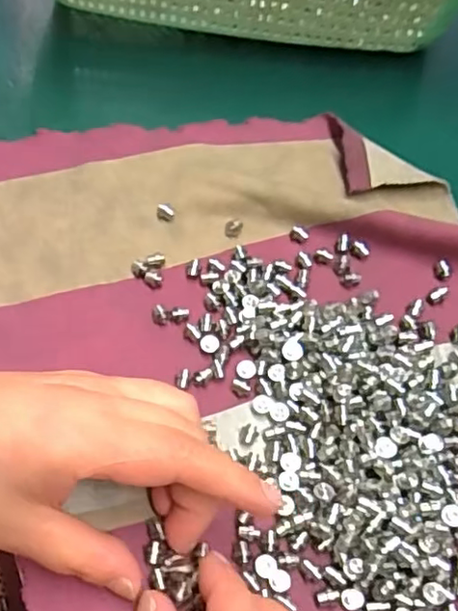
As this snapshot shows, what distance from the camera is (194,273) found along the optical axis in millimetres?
305

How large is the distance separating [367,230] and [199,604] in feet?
0.633

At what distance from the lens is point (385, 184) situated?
33.9cm

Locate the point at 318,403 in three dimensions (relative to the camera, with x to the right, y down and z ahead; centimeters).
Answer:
(3.6, 4.3, 27.1)

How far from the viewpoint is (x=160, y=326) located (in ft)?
0.952

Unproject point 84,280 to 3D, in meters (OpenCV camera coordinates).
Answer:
(-0.073, -0.012, 0.299)

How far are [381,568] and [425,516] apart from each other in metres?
0.029

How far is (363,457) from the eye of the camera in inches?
10.28

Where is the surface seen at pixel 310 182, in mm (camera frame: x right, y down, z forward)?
(39, -63, 338)

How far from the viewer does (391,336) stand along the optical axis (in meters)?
0.298

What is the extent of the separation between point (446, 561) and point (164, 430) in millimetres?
125

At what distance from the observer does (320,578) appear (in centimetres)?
24.2

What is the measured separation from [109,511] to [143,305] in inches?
3.86

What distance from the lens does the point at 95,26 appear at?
413 mm

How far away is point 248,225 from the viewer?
12.81 inches

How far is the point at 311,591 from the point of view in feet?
0.794

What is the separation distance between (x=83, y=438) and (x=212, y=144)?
0.205 meters
